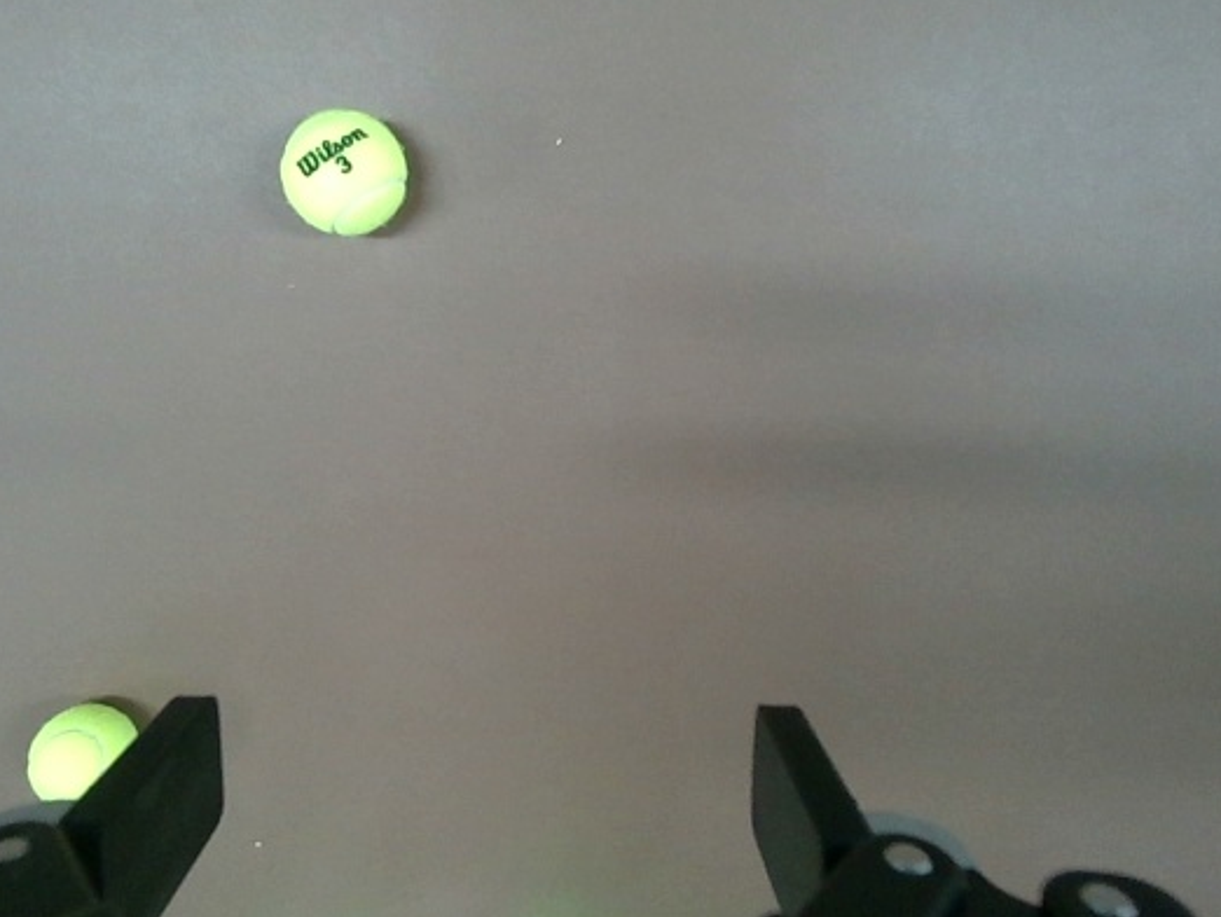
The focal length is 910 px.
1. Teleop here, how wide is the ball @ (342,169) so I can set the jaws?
The physical width of the ball @ (342,169) comes out to 0.067 meters.
